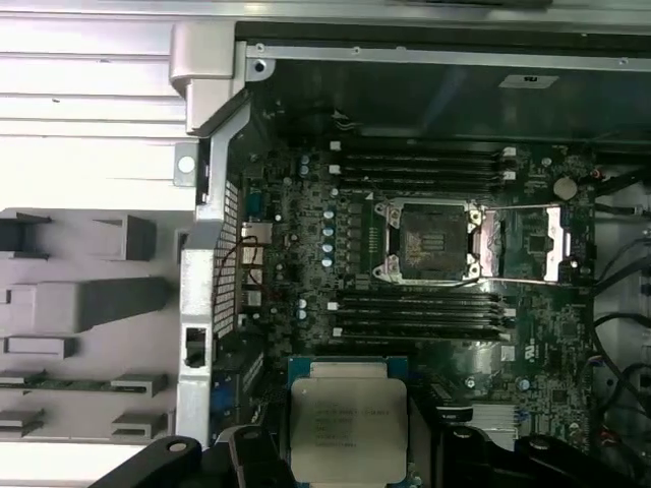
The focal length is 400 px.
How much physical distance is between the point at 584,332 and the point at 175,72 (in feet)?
1.23

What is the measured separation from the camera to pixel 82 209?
0.37 metres

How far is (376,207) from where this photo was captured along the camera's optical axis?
35.3 cm

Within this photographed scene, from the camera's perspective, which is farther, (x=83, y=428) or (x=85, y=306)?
(x=83, y=428)

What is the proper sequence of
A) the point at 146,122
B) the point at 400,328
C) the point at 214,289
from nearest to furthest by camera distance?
1. the point at 214,289
2. the point at 400,328
3. the point at 146,122

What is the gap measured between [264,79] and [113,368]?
0.30 metres

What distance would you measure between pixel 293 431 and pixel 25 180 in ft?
1.25

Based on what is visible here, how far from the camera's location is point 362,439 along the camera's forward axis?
143 mm

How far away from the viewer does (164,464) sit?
0.09 metres

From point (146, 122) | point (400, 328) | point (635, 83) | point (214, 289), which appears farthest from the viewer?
point (146, 122)

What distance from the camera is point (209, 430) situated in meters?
0.20

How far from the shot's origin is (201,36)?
0.679 feet

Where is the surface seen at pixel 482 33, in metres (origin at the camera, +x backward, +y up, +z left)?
(-0.206, 0.112, -0.081)

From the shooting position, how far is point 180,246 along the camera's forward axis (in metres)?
0.33

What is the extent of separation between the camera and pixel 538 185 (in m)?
0.35

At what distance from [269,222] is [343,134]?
0.329 ft

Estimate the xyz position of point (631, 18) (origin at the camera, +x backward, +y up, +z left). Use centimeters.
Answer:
(-37.9, 21.9, -29.0)

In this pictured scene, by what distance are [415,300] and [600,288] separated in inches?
5.87

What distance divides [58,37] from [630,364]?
0.61 m

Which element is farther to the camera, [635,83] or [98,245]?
[98,245]

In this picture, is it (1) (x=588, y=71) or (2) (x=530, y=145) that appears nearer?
(1) (x=588, y=71)

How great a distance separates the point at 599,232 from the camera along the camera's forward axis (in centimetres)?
36.7

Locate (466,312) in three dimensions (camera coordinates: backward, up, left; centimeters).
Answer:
(-34.8, -5.5, -12.2)
